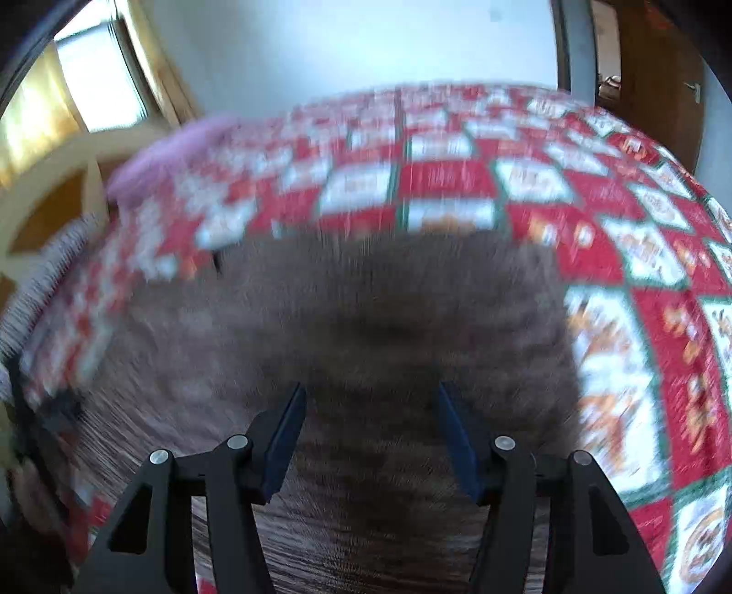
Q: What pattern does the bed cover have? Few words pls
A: Checked squares with printed motifs
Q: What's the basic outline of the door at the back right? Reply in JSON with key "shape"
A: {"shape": "rectangular"}
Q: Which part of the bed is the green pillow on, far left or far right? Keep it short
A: Far left, but it's purple, not green
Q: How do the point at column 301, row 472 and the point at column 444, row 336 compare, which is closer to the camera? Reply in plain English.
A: Going with the point at column 301, row 472.
